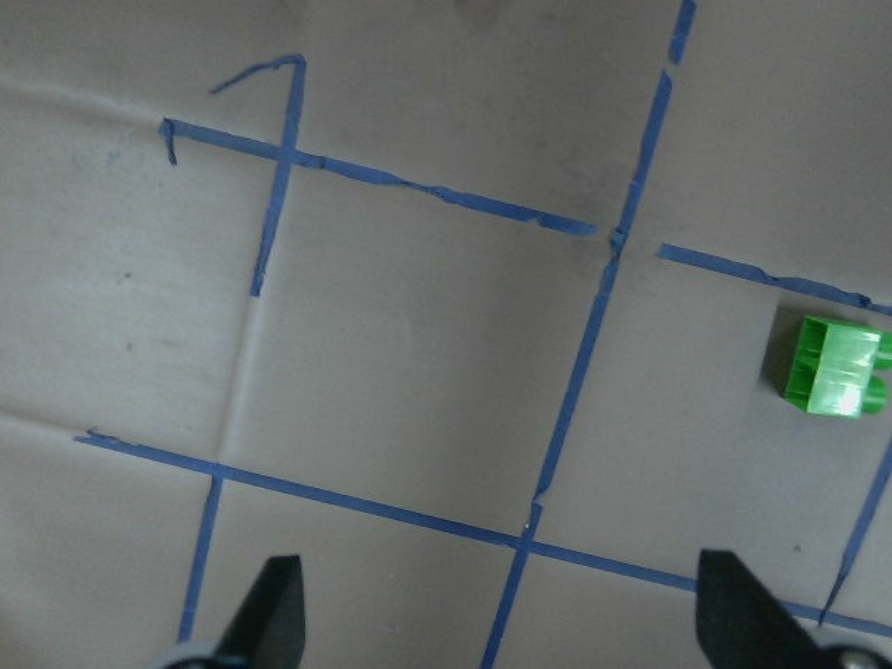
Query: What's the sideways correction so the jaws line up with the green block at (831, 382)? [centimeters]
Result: right: 24.5 centimeters
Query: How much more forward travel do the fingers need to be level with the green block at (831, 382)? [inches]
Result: 11.0 inches
